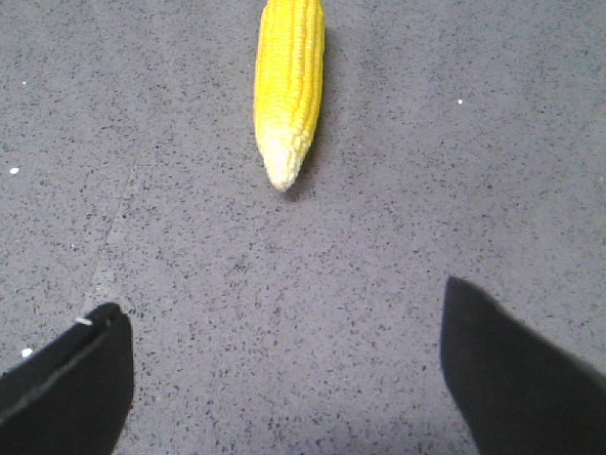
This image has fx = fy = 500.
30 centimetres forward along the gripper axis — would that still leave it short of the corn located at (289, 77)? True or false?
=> false
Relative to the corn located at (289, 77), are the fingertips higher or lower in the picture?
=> lower
